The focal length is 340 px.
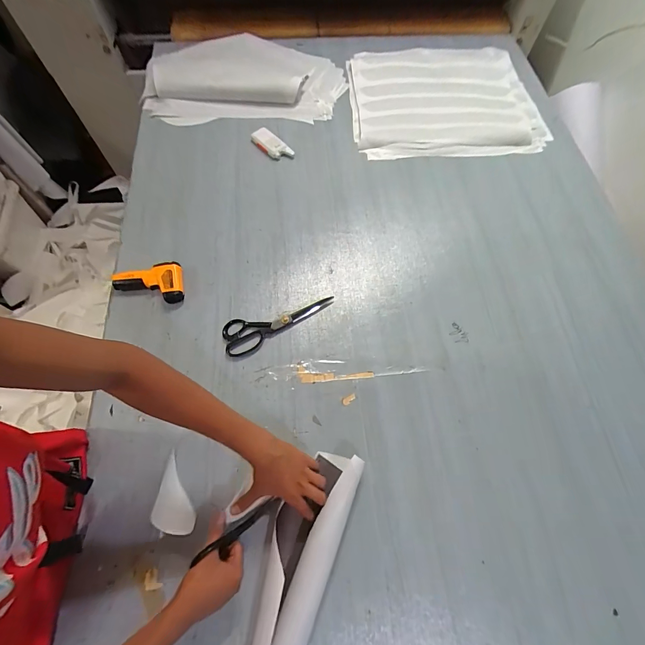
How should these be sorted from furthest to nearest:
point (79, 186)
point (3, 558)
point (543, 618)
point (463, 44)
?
point (79, 186) → point (463, 44) → point (543, 618) → point (3, 558)

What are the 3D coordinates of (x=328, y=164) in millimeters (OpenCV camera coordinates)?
(16, -451, 982)

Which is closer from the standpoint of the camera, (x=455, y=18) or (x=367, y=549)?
(x=367, y=549)

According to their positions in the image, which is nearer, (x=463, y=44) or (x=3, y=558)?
(x=3, y=558)

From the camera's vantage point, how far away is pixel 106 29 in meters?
1.11

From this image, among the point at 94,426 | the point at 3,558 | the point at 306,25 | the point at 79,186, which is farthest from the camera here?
the point at 79,186

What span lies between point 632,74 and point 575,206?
0.50 metres

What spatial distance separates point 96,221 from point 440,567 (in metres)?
1.73

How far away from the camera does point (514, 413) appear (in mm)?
670

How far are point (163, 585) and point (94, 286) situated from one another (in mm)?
1277

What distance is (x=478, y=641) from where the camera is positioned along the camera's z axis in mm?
529

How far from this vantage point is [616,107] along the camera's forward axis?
117.0 cm

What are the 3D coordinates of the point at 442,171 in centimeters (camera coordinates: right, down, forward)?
(33.0, -41.4, 94.2)

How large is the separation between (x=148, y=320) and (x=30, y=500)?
0.43 m

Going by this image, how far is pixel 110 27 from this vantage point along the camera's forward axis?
113.3 centimetres

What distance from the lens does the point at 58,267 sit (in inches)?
56.49

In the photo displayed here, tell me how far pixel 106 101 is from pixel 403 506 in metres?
1.47

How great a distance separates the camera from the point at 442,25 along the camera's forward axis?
114.1 cm

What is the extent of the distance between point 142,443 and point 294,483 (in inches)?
11.97

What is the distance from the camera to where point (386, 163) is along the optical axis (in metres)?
0.96

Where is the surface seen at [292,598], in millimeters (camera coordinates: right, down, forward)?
(-46, 420, 522)

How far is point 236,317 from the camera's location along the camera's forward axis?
2.376 feet
